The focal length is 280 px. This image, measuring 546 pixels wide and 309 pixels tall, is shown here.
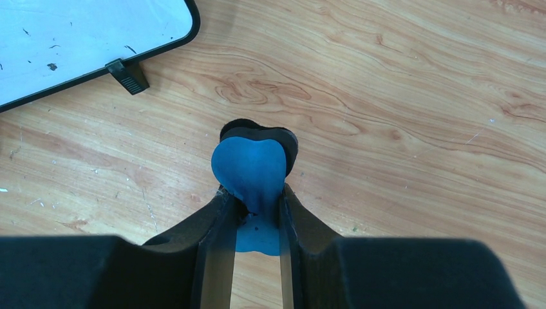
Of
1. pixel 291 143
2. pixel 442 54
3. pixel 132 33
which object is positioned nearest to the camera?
pixel 291 143

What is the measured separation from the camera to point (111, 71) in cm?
21.0

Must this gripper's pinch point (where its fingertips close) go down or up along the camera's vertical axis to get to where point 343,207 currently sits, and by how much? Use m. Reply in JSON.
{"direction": "down", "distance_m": 0.028}

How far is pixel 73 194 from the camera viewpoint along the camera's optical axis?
24.9 centimetres

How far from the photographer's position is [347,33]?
0.778 feet

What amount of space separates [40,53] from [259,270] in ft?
0.79

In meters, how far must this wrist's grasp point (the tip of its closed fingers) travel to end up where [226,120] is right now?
0.11

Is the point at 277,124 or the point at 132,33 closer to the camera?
the point at 132,33

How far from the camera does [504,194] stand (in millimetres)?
237

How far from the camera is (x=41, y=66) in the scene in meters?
0.20

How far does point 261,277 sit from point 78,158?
0.20 meters

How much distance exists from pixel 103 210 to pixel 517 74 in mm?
381

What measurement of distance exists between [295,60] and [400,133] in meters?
0.11

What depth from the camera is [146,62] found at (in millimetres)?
243

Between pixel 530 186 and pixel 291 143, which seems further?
pixel 530 186

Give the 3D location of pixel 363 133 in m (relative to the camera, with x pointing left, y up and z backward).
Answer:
(-0.080, 0.017, -0.239)

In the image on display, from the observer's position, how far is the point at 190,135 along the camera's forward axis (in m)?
0.24

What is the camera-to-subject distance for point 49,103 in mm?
247

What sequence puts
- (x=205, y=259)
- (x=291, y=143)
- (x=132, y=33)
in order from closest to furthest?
(x=205, y=259) < (x=291, y=143) < (x=132, y=33)

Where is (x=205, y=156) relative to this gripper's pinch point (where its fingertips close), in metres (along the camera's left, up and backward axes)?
(0.051, 0.016, -0.095)

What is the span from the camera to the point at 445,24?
234mm

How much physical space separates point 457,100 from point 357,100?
8.6 cm

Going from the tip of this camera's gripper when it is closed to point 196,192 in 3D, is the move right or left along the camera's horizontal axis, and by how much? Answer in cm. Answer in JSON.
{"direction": "left", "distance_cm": 6.0}

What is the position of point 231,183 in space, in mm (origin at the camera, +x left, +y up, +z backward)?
(17, -13, -118)

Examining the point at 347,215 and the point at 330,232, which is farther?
the point at 347,215

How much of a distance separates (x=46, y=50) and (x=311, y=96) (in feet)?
0.66

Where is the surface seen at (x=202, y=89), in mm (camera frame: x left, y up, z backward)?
(60, 55, -242)
